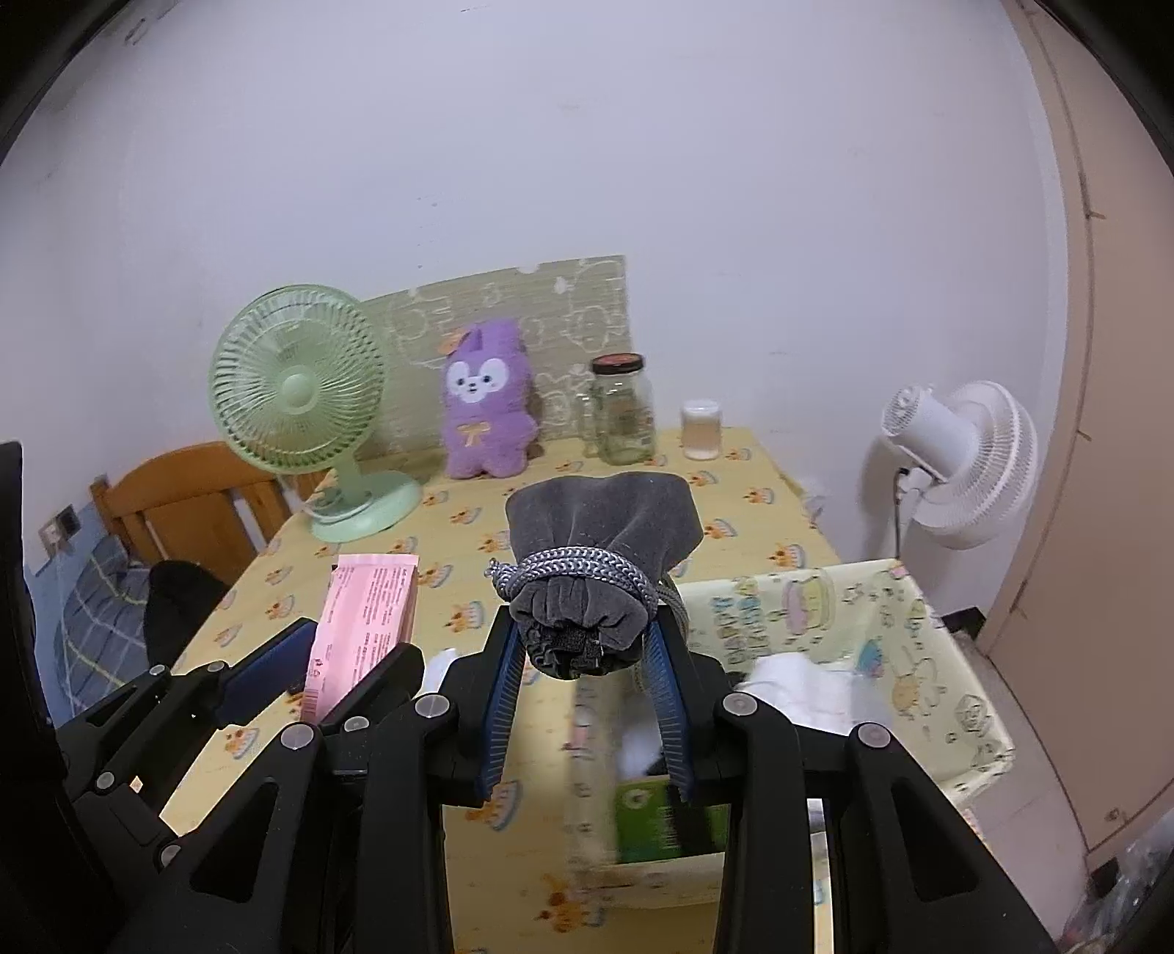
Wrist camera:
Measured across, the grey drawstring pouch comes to 5.4 cm.
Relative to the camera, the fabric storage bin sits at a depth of 24.6 cm.
